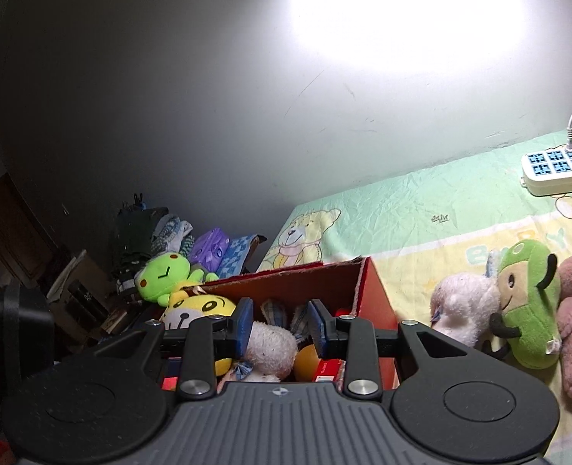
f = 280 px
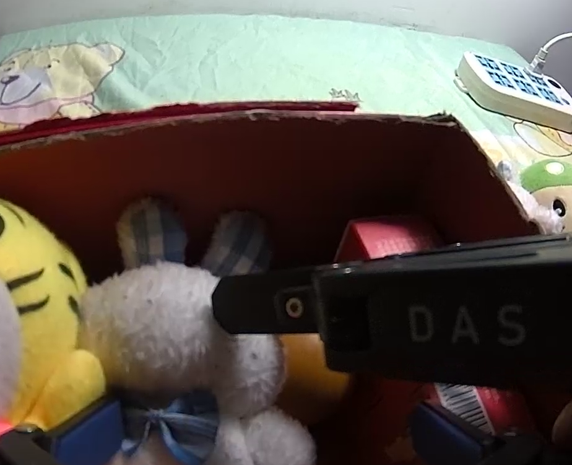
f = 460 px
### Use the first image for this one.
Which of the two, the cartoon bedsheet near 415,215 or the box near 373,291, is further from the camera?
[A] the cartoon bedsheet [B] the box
A

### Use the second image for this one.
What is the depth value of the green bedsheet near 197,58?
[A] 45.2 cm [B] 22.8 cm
A

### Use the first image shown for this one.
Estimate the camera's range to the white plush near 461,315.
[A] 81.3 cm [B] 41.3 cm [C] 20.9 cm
C

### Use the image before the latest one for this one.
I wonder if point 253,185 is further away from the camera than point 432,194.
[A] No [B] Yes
B

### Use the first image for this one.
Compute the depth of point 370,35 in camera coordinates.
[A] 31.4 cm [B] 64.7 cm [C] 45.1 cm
C

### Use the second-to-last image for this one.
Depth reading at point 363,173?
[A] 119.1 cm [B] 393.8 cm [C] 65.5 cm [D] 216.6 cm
C

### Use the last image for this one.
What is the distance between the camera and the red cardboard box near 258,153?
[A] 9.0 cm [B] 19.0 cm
B

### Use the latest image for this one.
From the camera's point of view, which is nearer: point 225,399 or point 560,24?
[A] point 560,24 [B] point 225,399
B

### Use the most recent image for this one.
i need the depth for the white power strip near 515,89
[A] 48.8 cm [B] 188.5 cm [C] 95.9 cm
A

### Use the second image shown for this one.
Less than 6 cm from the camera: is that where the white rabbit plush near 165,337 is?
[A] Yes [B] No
B

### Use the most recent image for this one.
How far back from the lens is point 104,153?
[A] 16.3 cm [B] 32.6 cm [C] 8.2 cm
A

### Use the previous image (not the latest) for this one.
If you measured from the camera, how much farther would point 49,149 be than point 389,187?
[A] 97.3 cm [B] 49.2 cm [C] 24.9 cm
B

